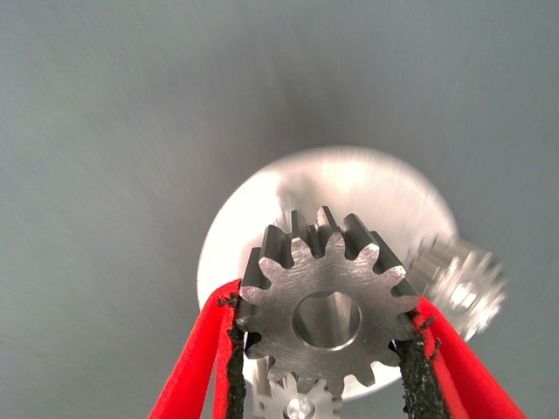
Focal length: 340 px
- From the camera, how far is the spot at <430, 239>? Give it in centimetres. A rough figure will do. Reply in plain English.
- It's roughly 17 centimetres from the lens.
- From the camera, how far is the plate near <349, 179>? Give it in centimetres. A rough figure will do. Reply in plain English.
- It's roughly 16 centimetres from the lens.
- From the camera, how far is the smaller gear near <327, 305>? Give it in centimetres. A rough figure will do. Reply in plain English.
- It's roughly 9 centimetres from the lens.
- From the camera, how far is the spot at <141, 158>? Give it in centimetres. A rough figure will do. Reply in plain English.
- It's roughly 15 centimetres from the lens.
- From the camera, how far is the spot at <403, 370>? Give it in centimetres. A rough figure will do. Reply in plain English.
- It's roughly 8 centimetres from the lens.
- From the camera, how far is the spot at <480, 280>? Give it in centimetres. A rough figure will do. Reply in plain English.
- It's roughly 15 centimetres from the lens.
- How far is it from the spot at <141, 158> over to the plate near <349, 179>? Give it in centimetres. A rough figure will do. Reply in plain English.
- Around 10 centimetres, point to point.
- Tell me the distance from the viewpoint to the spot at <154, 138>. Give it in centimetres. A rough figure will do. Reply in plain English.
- 15 centimetres from the camera.
